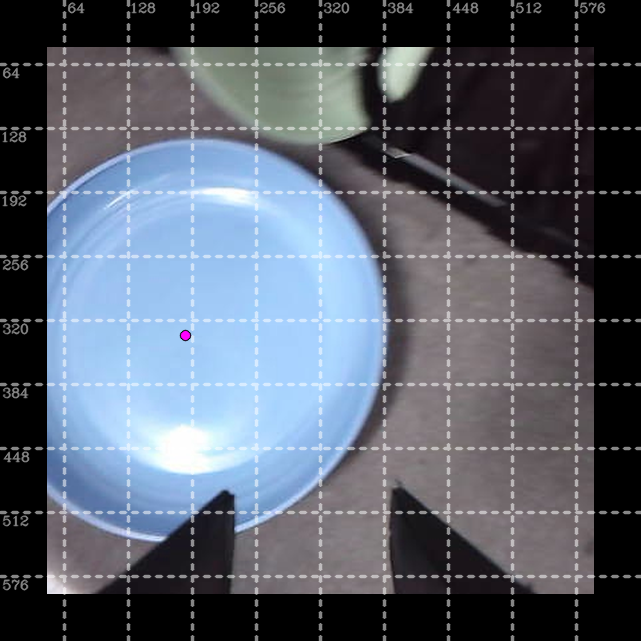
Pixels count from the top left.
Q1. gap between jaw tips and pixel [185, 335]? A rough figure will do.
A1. approx. 0.22 metres

